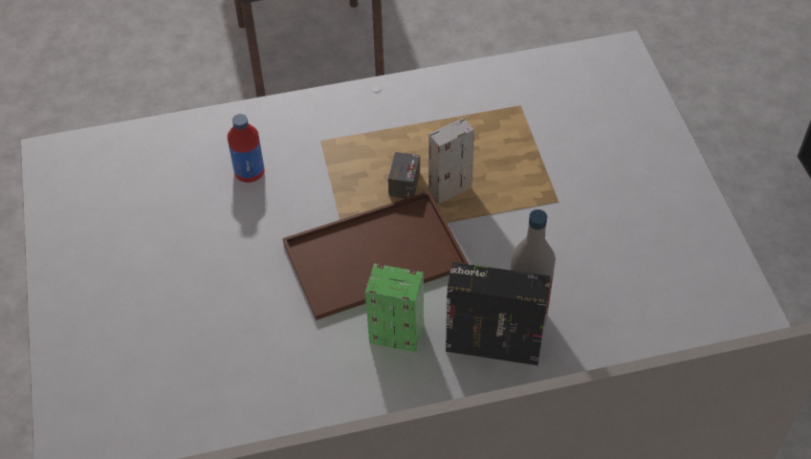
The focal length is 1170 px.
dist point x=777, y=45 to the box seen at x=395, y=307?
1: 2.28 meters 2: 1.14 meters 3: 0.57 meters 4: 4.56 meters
1
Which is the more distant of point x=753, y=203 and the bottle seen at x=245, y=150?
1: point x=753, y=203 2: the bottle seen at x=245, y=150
1
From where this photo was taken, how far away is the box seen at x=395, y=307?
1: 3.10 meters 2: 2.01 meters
2
